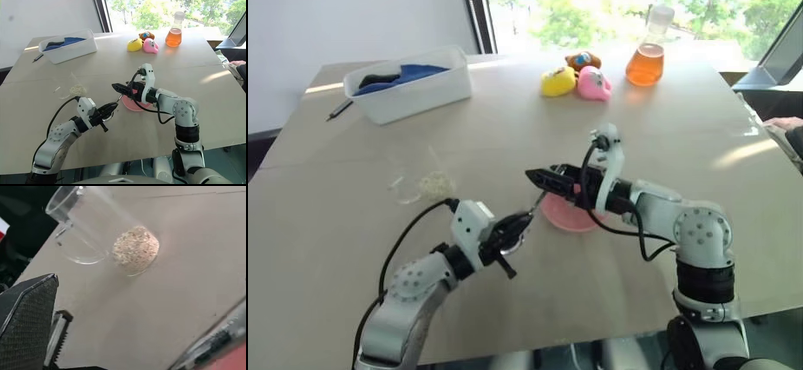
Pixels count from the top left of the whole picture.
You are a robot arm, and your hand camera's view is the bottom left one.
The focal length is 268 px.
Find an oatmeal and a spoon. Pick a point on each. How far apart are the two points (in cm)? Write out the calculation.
Oatmeal: at (135, 246), depth ≈ 29.8 cm
Spoon: at (225, 329), depth ≈ 7.8 cm
Difference across the image ≈ 4.1 cm
Depth difference = 29.8 − 7.8 = 22.0 cm
Distance = √(difference across the image² + depth difference²) = √(4.1² + 22.0²) = 22.4 cm
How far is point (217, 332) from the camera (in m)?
0.080
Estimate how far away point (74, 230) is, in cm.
29.2
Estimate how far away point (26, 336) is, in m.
0.070
